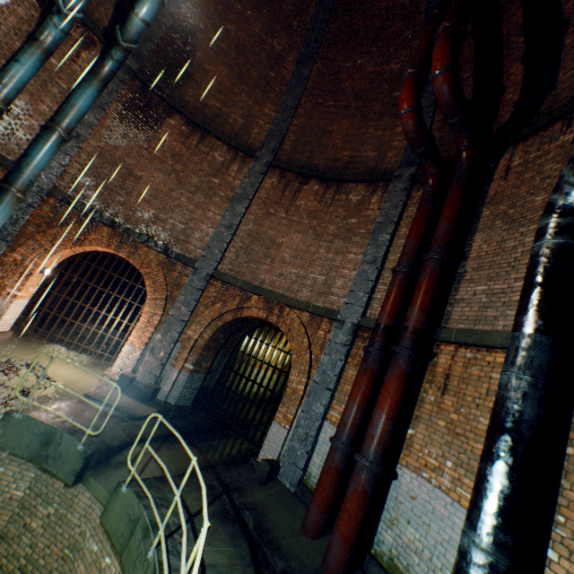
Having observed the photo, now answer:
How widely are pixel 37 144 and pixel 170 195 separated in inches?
147

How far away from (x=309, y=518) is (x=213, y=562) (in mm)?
2091

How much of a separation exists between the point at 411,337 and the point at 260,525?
459cm

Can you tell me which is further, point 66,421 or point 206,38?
point 206,38

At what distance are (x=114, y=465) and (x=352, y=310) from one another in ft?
21.4

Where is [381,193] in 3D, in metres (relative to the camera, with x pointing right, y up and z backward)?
(3.10, 3.07, -9.40)

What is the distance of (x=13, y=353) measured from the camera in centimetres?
867

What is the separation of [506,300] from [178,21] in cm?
1347

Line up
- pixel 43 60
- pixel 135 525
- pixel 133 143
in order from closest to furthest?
pixel 135 525
pixel 43 60
pixel 133 143

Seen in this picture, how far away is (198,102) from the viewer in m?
11.0

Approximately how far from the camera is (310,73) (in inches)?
443

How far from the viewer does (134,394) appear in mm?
8742

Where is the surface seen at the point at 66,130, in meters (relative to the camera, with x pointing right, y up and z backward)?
(-6.50, 4.62, -8.47)

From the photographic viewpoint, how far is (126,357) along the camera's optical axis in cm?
930

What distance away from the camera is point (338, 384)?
729cm

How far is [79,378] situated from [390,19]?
15924mm

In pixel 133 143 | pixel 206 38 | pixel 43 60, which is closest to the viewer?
pixel 43 60

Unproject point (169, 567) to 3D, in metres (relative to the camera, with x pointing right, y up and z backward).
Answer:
(-1.56, -3.74, -3.83)

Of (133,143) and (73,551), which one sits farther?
(133,143)

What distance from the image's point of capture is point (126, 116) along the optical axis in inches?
387

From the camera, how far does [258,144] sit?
11.5 meters

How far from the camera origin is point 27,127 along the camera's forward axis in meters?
8.23

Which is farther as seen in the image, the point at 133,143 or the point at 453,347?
the point at 133,143
